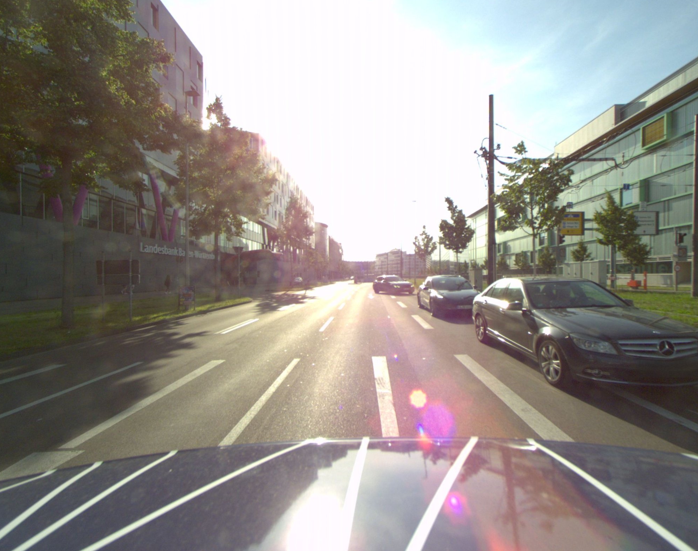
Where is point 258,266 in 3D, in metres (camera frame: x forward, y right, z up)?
(58.50, -15.87, 1.51)

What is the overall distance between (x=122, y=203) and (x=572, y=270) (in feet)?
125

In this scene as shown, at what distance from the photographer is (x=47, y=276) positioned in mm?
20998

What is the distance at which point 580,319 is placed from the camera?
442 centimetres

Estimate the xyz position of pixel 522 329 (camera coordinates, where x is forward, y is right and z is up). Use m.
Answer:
(4.81, 2.72, -0.84)

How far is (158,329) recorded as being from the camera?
11.4 m

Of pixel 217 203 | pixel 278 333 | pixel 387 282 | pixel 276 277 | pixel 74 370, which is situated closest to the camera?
pixel 74 370

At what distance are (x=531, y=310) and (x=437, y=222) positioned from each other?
55.1 ft

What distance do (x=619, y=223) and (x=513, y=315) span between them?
70.1 ft

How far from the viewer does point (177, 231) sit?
36.7 m

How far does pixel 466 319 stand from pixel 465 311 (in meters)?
0.79

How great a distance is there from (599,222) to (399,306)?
1580 centimetres

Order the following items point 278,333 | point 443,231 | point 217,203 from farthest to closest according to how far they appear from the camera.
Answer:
1. point 443,231
2. point 217,203
3. point 278,333

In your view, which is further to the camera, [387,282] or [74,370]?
[387,282]

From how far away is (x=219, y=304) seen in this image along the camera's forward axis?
18855mm

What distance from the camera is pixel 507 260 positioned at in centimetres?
7584

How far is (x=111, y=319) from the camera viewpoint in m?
13.5

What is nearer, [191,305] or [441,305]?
[441,305]

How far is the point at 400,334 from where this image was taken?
8767 mm

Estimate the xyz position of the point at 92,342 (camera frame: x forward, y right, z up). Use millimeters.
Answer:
(8933, -6769, -1789)

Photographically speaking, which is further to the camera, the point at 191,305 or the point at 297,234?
the point at 297,234

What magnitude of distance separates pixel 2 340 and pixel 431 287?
12906 millimetres

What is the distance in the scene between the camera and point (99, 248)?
24792 mm
